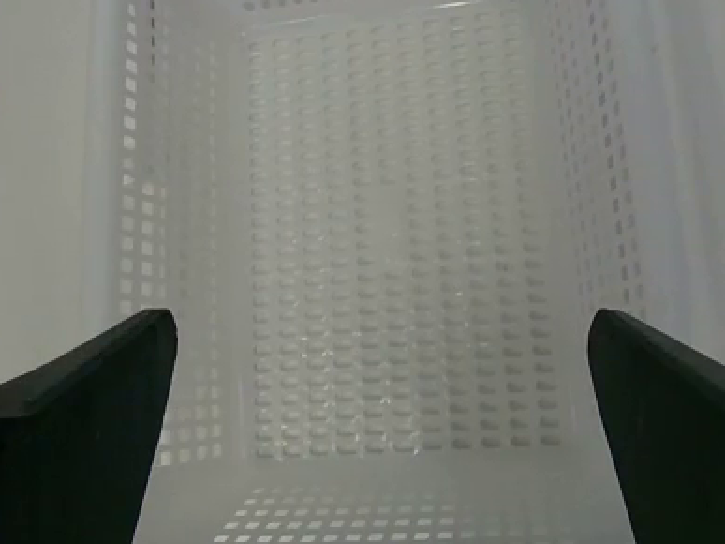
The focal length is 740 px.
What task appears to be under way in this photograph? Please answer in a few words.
Possibly reaching into a container
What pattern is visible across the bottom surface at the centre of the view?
The bottom surface displays a regular grid of small perforations arranged in rows and columns.
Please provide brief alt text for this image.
Empty white plastic basket between dark gripper fingers
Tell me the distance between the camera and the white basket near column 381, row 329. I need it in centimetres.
about 41.7 centimetres
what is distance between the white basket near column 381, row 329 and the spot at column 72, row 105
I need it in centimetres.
about 25.3 centimetres
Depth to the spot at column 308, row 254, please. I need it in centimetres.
about 43.1 centimetres
